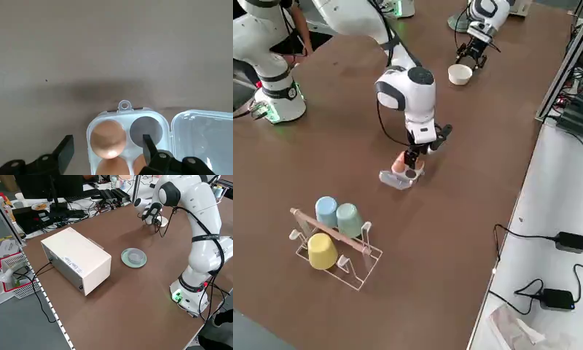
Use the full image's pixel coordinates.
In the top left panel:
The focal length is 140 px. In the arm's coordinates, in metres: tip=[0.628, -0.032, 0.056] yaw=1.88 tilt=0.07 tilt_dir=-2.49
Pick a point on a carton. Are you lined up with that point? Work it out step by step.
Carton: pixel (127, 150)
Spot straight below the gripper: (109, 137)
Gap right in the picture ≈ 0.022 m
Gap up in the picture ≈ -0.028 m
Picture right, in the arm's axes = (cos(yaw), sin(yaw)) = (cos(1.88), sin(1.88)) = (-0.304, 0.953)
Picture up, in the arm's axes = (-sin(yaw), cos(yaw)) = (-0.953, -0.304)
Move = gap right * picture right + gap up * picture up = 0.022 * (-0.304, 0.953) + (-0.028) * (-0.953, -0.304) = (0.020, 0.029) m
Target = tip + move = (0.628, -0.032) + (0.020, 0.029) = (0.648, -0.003) m
Length of the move = sqrt(0.020^2 + 0.029^2) = 0.035 m
Lined up (within 0.02 m)? 0.035 >= 0.02, so no
